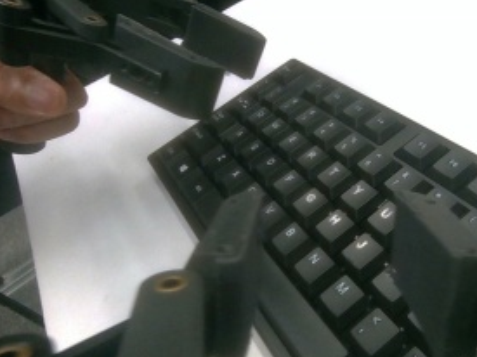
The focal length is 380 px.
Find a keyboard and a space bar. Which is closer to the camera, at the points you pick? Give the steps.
Keyboard: at (304, 142), depth ≈ 21.3 cm
Space bar: at (316, 349), depth ≈ 14.1 cm
Comparison: 14.1 < 21.3
Closer to the camera: space bar
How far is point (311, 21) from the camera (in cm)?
35.1
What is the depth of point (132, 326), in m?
0.058
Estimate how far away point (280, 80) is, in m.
0.264
